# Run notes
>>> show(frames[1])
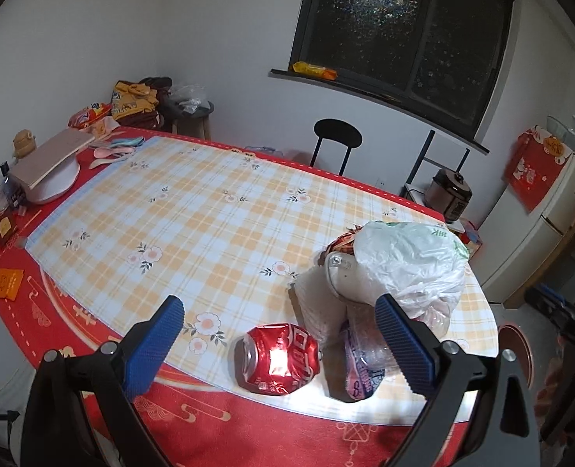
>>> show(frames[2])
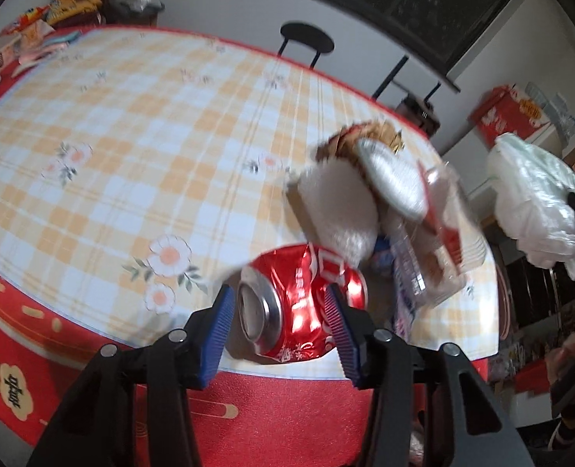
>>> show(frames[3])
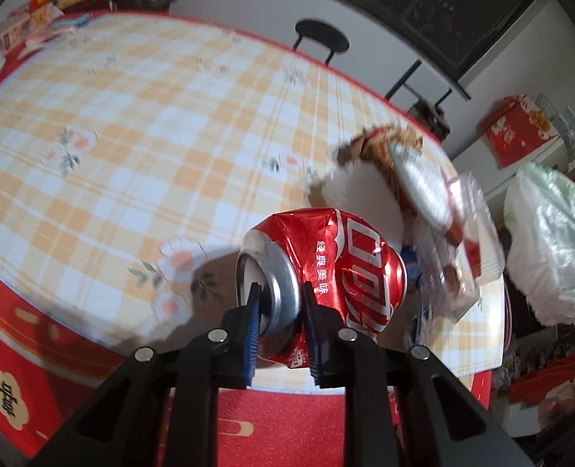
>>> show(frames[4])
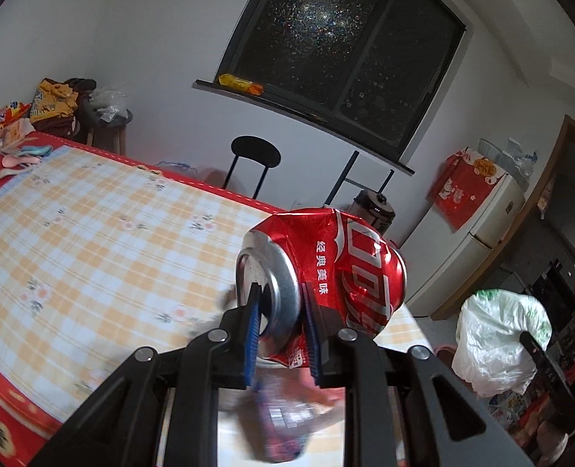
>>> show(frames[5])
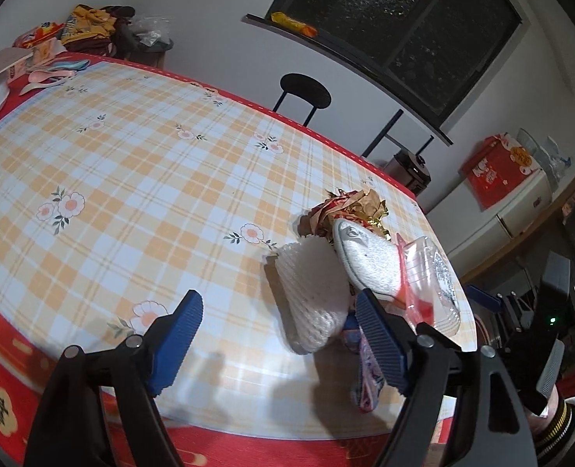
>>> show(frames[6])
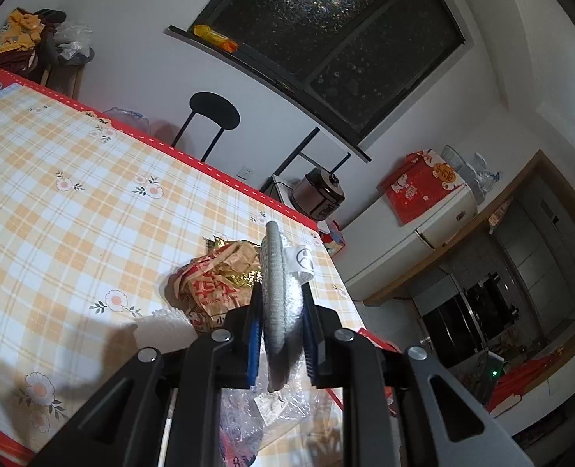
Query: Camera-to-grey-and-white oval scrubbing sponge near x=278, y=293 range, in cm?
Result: Around 10 centimeters.
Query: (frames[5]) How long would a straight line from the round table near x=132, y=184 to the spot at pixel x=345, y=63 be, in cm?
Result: Around 128 centimeters.
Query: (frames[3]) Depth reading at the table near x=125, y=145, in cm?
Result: Around 19 centimeters.
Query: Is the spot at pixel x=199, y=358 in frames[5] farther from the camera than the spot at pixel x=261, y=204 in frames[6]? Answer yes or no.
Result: No.
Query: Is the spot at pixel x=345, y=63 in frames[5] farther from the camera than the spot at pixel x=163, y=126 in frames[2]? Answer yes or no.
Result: Yes.
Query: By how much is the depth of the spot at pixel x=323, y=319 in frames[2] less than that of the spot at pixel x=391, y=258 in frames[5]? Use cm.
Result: 6 centimeters.
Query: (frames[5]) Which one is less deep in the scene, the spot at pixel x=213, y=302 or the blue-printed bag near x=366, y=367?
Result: The blue-printed bag near x=366, y=367.
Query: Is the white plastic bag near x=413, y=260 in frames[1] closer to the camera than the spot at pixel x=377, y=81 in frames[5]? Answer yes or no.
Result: Yes.
